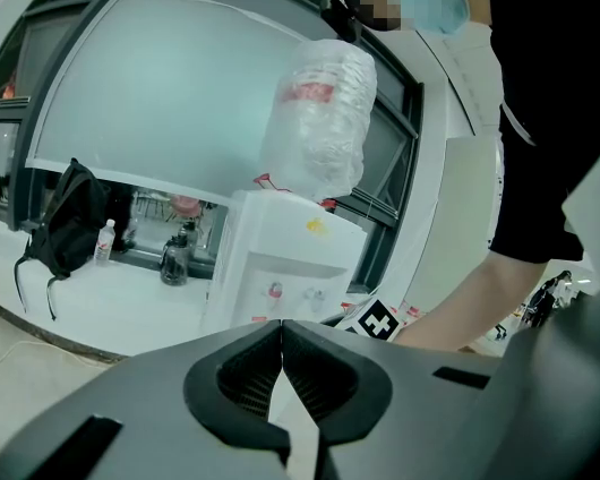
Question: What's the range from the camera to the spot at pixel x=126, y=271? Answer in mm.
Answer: 567 millimetres

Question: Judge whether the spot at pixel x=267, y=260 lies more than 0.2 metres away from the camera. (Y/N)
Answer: Y

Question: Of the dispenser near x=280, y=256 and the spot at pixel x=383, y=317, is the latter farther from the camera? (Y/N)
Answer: N

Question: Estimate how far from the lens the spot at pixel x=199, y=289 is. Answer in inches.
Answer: 27.9 inches

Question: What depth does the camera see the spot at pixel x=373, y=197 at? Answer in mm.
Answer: 1273 millimetres

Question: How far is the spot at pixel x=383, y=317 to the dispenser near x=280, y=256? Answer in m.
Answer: 0.200 metres

